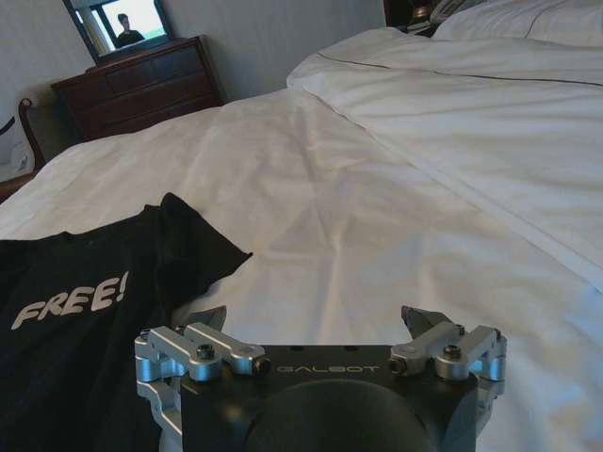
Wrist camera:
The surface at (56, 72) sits three hundred nine centimetres from the camera.
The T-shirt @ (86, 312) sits fifty centimetres from the camera.
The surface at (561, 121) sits forty centimetres from the camera.
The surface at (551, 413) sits twenty-four centimetres from the camera.
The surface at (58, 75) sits three hundred ten centimetres from the camera.
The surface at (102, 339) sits forty-two centimetres from the camera.
